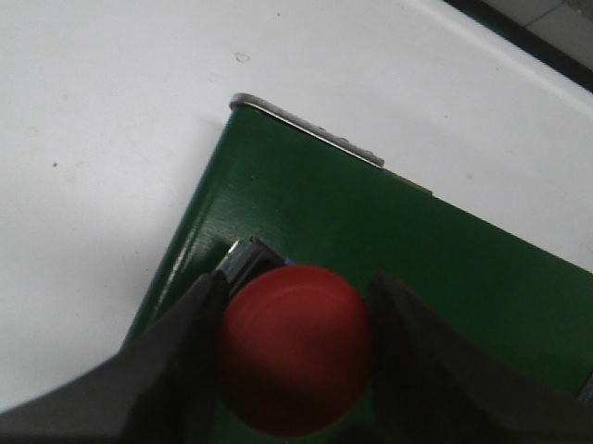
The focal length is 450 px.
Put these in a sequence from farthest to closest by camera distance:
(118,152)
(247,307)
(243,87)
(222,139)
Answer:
(243,87), (118,152), (222,139), (247,307)

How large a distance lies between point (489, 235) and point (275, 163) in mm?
122

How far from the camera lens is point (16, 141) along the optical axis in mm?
245

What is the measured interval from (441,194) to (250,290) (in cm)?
23.4

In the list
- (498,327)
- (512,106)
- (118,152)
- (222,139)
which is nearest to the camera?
(222,139)

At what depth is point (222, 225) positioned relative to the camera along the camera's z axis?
0.202m

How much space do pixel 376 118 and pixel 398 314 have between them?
227 millimetres

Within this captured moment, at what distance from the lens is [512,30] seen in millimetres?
350

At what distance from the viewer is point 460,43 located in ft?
1.114

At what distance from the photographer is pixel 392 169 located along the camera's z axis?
12.11 inches

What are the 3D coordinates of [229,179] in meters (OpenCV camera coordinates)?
(-0.031, -0.010, 0.205)

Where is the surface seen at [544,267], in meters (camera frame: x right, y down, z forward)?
(0.136, 0.036, 0.252)

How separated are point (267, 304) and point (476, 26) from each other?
319mm

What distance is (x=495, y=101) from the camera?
34.2 cm

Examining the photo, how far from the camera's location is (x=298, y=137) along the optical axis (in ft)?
0.712

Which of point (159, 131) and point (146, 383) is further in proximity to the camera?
point (159, 131)

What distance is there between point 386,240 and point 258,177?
72mm

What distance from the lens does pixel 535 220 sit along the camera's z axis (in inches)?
13.29

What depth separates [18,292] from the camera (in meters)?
0.237

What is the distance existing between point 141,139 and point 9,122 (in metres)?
0.067

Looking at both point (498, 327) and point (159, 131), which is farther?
point (159, 131)

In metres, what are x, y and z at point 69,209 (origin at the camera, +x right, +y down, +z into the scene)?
(-0.124, 0.004, 0.249)

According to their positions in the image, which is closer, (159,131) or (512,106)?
(159,131)
